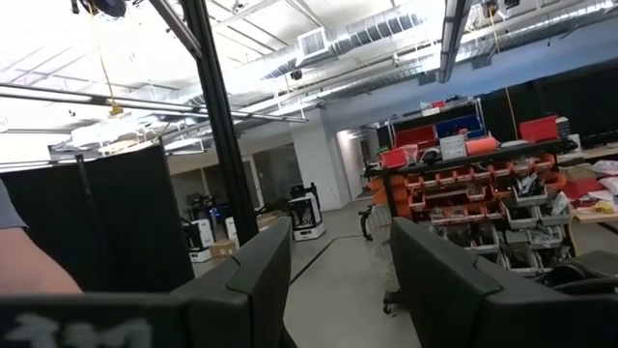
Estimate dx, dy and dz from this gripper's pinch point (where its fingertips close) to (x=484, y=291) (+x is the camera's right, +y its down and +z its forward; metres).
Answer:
(0.022, 0.003, -0.051)

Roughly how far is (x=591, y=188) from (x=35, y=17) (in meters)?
4.380

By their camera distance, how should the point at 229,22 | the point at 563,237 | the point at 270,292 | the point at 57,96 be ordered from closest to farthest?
the point at 270,292, the point at 563,237, the point at 57,96, the point at 229,22

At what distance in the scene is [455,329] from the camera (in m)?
0.067

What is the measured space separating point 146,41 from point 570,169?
387.2 cm

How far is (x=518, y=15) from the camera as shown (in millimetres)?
3869

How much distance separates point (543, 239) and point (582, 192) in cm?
57.9

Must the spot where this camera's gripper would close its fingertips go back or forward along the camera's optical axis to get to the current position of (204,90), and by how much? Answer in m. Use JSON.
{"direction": "forward", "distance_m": 0.476}

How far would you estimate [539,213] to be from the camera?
1738 mm

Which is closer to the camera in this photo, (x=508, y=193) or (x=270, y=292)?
(x=270, y=292)

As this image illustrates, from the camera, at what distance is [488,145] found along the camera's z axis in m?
1.851

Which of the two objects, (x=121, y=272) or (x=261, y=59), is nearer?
(x=121, y=272)

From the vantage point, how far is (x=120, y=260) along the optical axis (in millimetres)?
2001

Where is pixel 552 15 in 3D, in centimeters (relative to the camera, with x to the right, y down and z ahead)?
(298.5, -195.7, 379.3)

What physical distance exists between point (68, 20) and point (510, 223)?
3764 mm

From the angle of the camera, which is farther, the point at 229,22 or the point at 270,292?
the point at 229,22

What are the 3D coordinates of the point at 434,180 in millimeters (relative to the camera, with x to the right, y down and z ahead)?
(802, 31, 2008)

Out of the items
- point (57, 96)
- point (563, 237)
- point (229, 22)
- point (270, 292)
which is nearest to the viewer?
point (270, 292)

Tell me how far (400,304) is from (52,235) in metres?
2.512

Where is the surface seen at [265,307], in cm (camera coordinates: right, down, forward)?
(-1.0, 2.9, 6.9)

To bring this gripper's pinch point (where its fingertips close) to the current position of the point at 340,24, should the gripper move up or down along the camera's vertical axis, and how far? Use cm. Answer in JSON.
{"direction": "up", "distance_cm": 182.3}

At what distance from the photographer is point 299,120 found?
5.672 metres

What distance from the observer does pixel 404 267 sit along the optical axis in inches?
3.62

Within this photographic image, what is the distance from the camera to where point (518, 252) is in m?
1.889

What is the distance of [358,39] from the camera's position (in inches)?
140.70

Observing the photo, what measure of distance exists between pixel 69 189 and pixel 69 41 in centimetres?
186.5

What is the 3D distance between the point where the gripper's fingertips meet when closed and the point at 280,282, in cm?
3.3
